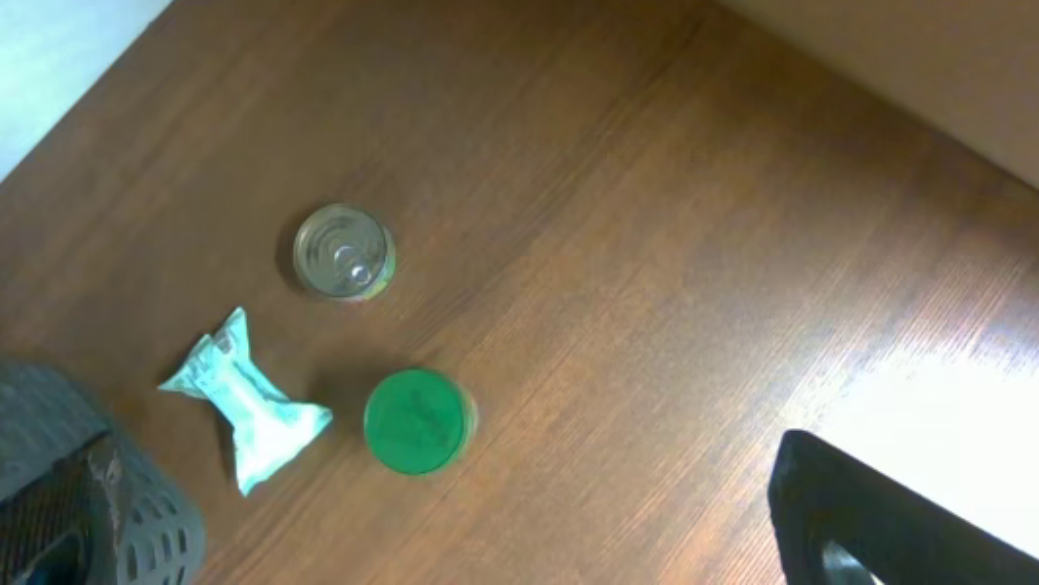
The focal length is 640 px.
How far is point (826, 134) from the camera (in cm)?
49.6
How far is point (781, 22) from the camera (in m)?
0.510
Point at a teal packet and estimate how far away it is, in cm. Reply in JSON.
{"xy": [276, 425], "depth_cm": 46.2}
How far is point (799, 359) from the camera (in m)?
0.460
